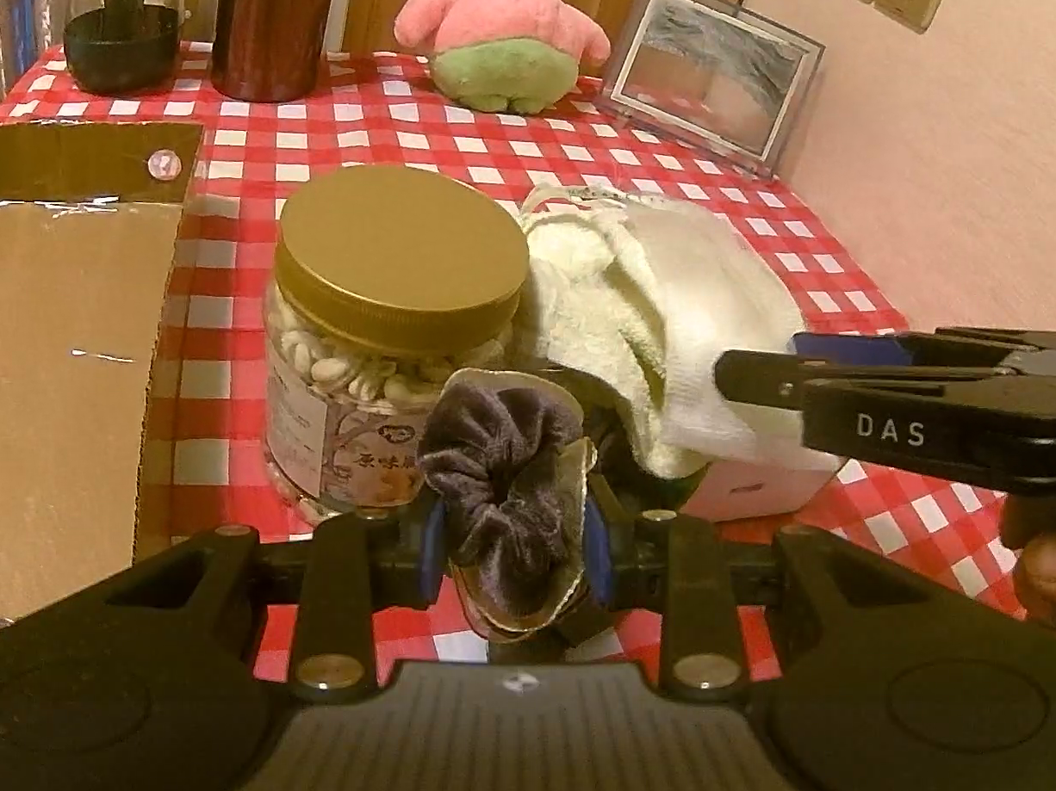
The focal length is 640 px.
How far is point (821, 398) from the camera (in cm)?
16.3
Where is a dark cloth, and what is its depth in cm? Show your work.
Location: (490, 445)
Edges: (485, 594), (504, 389)
Apparent size = sqrt((504 - 485)**2 + (594 - 389)**2) = 206 px
Actual size ~ 4.7 cm
Depth = focal length * actual size / apparent size = 640 * 4.7 / 206 = 14.6 cm
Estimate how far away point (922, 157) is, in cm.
51.8
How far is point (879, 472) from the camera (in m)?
0.379
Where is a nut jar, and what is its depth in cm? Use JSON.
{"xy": [399, 269], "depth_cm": 20.6}
